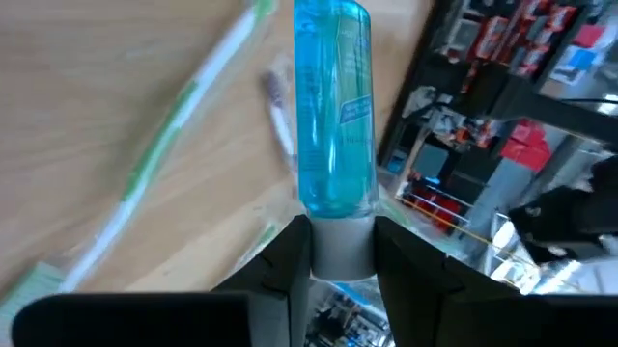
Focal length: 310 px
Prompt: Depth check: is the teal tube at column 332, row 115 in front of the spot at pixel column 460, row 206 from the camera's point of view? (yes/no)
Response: yes

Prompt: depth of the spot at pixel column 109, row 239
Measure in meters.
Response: 0.131 m

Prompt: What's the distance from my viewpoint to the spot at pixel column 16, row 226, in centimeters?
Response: 10.9 cm

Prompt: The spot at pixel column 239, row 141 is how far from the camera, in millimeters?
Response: 202 mm

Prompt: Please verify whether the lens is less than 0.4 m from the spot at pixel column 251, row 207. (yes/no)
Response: yes

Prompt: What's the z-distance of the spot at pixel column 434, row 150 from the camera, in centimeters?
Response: 211.4 cm

